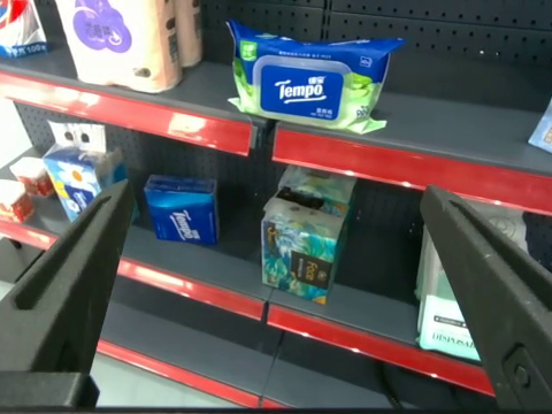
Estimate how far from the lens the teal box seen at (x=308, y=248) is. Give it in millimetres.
I'd estimate 649 millimeters.
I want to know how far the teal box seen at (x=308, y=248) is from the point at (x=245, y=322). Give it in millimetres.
approx 573 millimeters
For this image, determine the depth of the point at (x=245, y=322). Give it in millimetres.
It's 1129 millimeters away.
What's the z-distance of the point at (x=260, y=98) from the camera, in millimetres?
Roughly 460 millimeters.
